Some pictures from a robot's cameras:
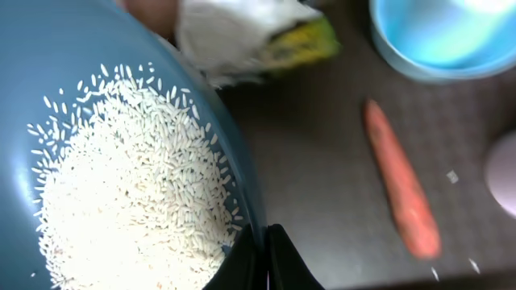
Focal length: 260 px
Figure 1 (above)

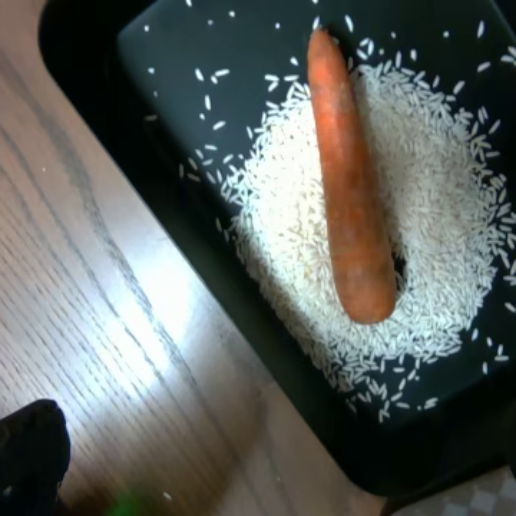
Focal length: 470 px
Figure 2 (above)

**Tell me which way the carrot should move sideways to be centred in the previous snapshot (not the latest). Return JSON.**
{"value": "left"}

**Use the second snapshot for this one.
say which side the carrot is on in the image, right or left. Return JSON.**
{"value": "right"}

